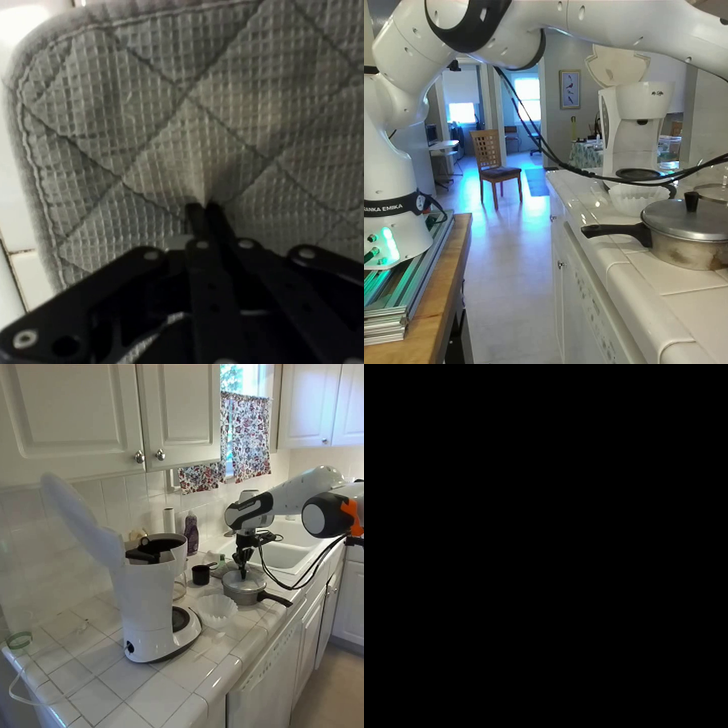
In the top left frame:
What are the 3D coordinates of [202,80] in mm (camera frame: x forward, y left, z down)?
(142, -8, -38)

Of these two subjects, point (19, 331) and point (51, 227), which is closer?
point (19, 331)

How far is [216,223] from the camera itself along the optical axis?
0.490 feet

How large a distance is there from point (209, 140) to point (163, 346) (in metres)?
0.087

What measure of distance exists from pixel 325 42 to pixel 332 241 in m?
0.091

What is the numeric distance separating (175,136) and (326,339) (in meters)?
0.092

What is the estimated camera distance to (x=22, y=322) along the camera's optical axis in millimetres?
87

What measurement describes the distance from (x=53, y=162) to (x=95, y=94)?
0.033 m

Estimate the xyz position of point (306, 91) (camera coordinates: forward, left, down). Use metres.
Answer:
(0.151, -0.047, -0.035)

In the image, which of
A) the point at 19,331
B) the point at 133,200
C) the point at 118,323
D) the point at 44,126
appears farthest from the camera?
the point at 133,200

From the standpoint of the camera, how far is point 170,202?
0.162 meters

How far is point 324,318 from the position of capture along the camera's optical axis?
89 mm

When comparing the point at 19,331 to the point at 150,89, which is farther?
the point at 150,89

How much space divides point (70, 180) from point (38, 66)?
1.80 inches

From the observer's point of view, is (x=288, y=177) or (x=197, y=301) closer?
(x=197, y=301)

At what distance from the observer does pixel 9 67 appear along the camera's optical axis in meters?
0.131

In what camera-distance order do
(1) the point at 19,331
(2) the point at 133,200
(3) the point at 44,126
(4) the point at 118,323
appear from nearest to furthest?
(1) the point at 19,331 → (4) the point at 118,323 → (3) the point at 44,126 → (2) the point at 133,200

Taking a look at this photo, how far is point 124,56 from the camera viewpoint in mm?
133

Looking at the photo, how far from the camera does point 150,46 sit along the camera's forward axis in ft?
0.438

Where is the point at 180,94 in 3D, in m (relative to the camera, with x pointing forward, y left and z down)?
(0.143, 0.001, -0.033)

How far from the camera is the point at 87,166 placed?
148 millimetres

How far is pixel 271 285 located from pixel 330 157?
84 mm

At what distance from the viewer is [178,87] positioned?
0.142 metres
